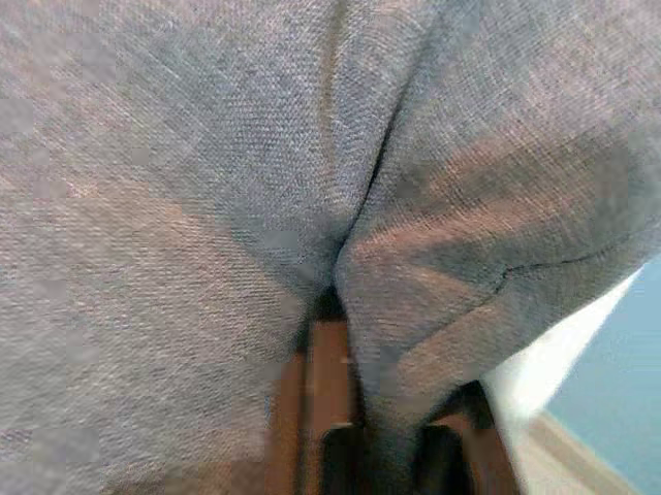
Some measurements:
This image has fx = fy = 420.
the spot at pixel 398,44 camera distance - 7.0 cm
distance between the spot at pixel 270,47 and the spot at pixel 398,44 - 2.1 cm
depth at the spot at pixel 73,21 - 7.1 cm
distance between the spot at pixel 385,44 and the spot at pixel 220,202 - 4.0 cm
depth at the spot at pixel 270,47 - 7.0 cm
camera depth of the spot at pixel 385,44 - 7.0 cm
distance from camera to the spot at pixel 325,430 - 6.1 cm
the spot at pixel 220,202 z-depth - 7.8 cm
